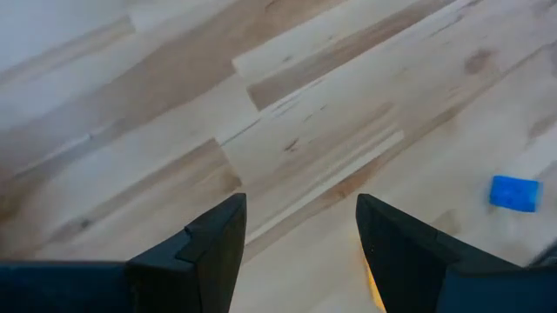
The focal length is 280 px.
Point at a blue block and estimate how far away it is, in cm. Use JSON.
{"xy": [513, 193], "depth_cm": 28.1}
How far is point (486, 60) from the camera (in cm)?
28.0
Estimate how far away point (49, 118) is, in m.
0.180
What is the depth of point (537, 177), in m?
0.318
